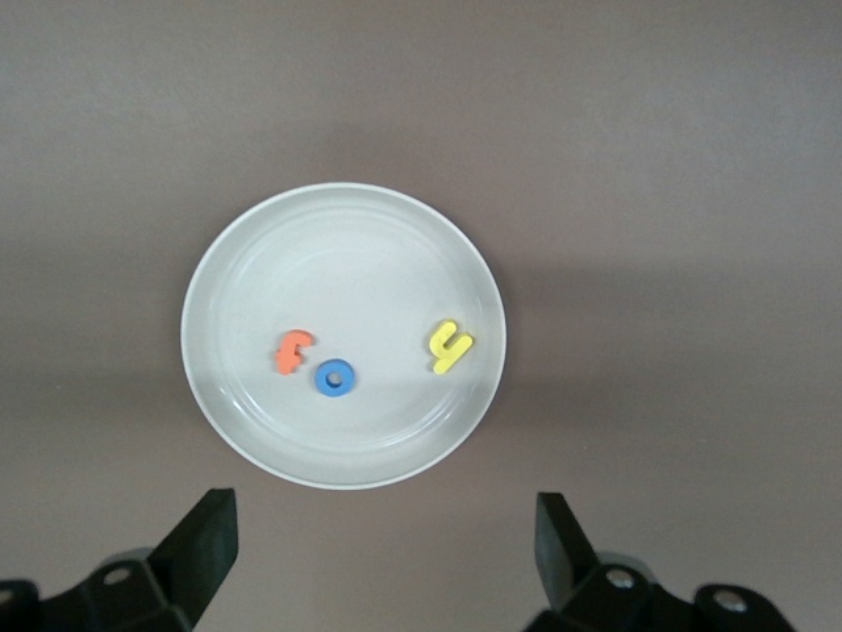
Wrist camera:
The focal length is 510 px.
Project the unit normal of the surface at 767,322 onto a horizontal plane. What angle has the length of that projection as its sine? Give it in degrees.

0 deg

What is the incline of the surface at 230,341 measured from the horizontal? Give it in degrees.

23 deg

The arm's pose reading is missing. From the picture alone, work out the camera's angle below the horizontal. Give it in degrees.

75 deg

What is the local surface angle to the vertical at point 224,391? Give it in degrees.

48 deg

